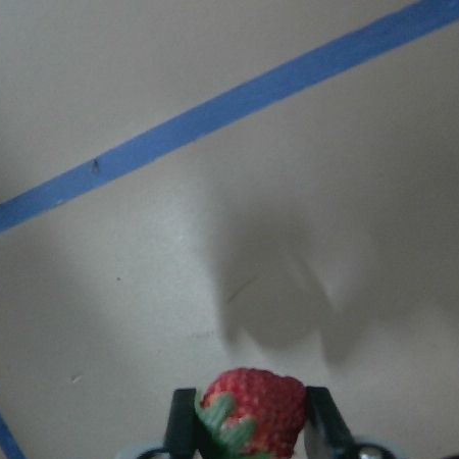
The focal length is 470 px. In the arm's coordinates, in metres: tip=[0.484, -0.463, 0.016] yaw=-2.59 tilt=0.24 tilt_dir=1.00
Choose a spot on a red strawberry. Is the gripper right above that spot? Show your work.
Red strawberry: at (252, 408)
Going straight down, the gripper lands at: (250, 416)
Error right in the picture: about 0.004 m
Error up in the picture: about 0.018 m
Picture right, in the arm's axes = (cos(yaw), sin(yaw)) = (cos(-2.59), sin(-2.59)) = (-0.852, -0.524)
Picture up, in the arm's axes = (-sin(yaw), cos(yaw)) = (0.524, -0.852)
Move = error right * picture right + error up * picture up = 0.004 * (-0.852, -0.524) + 0.018 * (0.524, -0.852) = (0.006, -0.017) m
New position = tip + move = (0.484, -0.463) + (0.006, -0.017) = (0.490, -0.480) m
Length of the move = sqrt(0.006^2 + (-0.017)^2) = 0.018 m
Lined up (within 0.02 m)? 0.018 < 0.02, so yes
